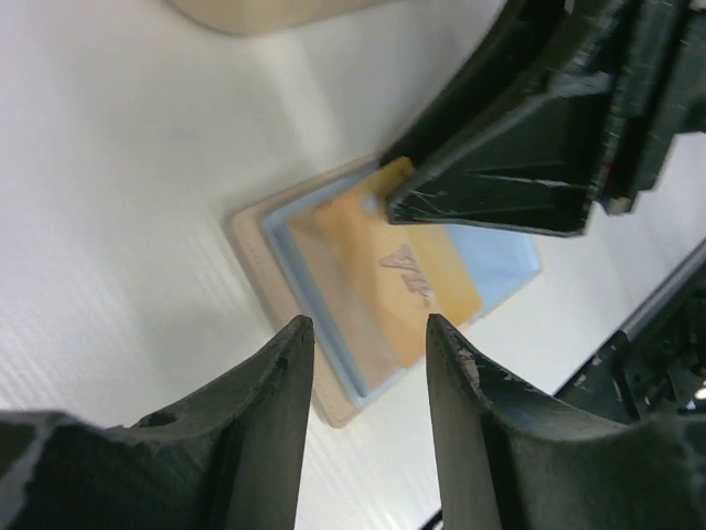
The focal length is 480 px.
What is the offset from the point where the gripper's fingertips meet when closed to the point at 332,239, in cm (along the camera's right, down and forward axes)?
(-1.4, -3.0, 5.6)

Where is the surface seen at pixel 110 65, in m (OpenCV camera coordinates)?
(-0.090, -0.074, 0.181)

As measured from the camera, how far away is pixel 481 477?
6.8 centimetres

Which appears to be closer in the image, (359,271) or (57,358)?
(57,358)

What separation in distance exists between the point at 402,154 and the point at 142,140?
108 millimetres

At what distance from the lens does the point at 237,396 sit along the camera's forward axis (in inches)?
3.34

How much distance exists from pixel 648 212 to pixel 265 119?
286mm

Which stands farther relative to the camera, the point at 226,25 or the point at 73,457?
the point at 226,25

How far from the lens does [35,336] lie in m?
0.168

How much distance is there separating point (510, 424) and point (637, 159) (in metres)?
0.142

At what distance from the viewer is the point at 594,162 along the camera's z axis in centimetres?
17.0

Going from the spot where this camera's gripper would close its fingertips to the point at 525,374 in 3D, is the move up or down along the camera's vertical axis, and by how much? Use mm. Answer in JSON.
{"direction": "down", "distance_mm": 45}

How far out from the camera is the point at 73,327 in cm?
17.3

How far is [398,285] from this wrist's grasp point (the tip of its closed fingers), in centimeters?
7.3

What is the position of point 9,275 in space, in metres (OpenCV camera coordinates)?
(-0.116, 0.004, 0.165)

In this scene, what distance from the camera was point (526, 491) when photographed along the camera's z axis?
0.051 m

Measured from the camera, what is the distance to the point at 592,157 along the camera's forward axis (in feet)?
0.553

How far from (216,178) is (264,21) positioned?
0.069 meters

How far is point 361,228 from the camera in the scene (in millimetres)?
211

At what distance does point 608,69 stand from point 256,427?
15.0 cm

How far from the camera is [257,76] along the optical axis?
207mm

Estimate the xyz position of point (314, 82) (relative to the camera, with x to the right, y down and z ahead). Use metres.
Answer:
(-0.017, -0.084, 0.219)

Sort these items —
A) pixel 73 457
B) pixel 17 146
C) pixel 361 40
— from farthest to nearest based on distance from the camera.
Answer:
pixel 361 40 > pixel 17 146 > pixel 73 457

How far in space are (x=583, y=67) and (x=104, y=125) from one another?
0.168 m

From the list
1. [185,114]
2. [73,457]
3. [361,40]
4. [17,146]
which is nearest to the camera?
[73,457]

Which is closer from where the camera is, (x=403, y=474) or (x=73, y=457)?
(x=73, y=457)

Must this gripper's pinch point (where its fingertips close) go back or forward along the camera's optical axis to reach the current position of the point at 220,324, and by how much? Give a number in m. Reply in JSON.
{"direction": "forward", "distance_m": 0.047}
